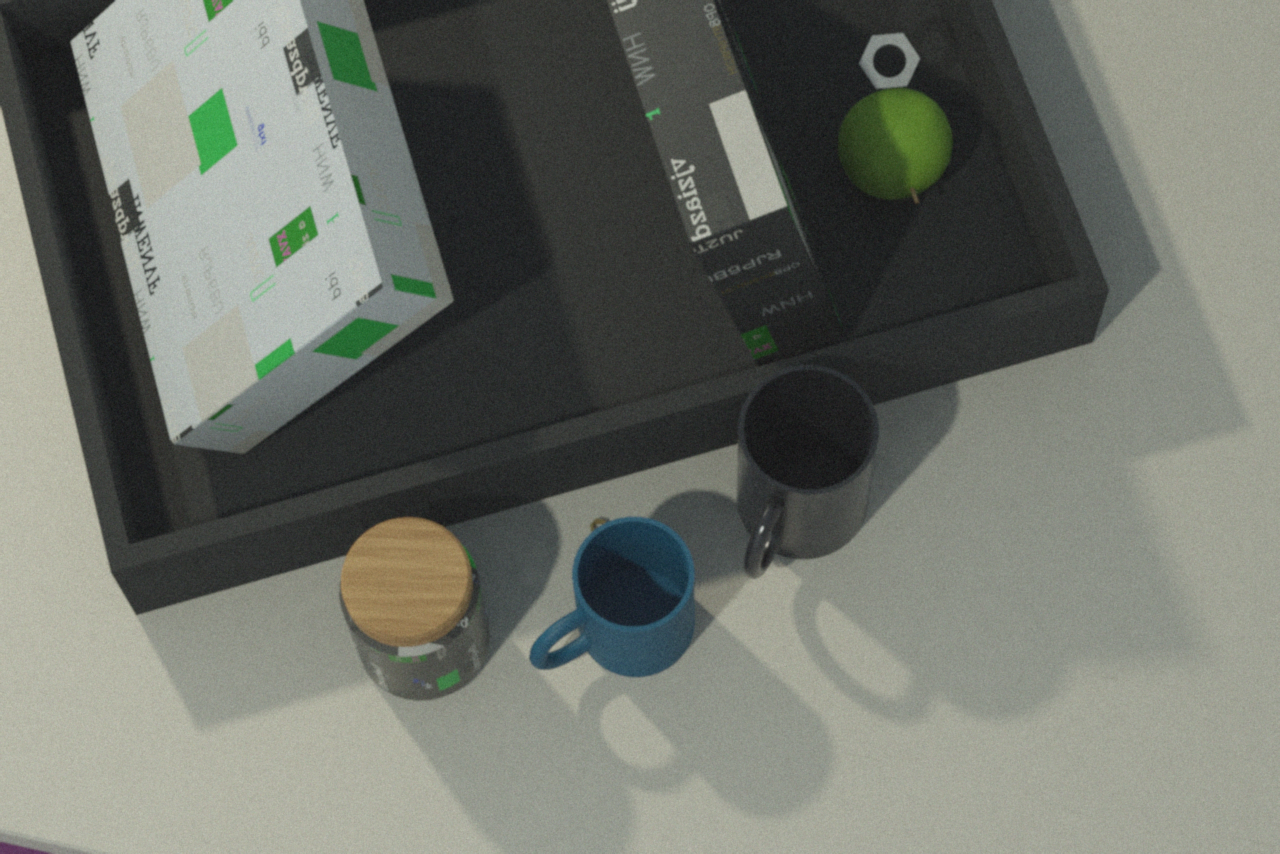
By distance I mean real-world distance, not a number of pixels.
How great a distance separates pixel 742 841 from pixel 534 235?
0.405 metres

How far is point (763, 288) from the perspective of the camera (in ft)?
5.158

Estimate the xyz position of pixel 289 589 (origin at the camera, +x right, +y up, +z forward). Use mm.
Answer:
(-208, -96, 1630)

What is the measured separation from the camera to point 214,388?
62.98 inches

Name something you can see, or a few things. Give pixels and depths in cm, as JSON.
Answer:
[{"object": "mug", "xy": [804, 450], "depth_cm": 165.3}, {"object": "jar", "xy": [414, 609], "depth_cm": 150.8}]

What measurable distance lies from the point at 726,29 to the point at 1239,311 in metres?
0.370

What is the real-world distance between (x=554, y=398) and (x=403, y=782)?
25.3 centimetres

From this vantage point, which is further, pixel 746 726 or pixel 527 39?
pixel 527 39

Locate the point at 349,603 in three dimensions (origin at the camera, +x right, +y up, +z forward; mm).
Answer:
(-160, -97, 1511)

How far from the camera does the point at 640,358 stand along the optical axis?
168.0cm

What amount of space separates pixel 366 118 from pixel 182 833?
1.389 ft

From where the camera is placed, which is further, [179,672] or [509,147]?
[509,147]

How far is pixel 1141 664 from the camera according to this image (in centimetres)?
160.1

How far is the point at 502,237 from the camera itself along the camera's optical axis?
67.48 inches

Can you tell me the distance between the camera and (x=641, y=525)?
5.110 ft

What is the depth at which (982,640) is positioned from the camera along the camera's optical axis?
5.277ft

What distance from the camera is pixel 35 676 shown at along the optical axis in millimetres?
1612
